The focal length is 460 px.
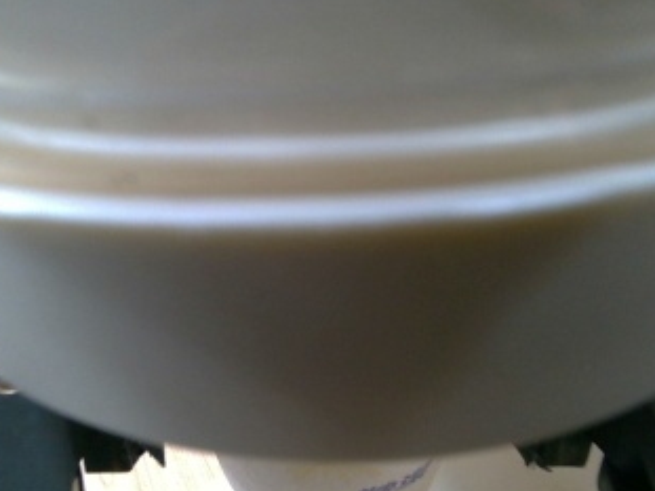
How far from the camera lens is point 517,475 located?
0.676 feet

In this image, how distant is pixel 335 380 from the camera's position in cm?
5.9

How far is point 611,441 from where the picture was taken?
71 mm

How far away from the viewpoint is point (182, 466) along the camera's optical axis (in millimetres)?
198

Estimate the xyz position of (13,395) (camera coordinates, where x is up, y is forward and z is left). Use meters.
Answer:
(-0.021, 0.060, 0.044)

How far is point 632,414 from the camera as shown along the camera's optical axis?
6.9 cm

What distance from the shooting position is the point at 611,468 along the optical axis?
2.81 inches

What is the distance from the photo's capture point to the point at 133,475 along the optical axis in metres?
0.193

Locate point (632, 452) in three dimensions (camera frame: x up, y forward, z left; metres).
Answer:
(-0.028, 0.067, -0.042)

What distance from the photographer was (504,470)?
207 millimetres

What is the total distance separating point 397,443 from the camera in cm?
6.8
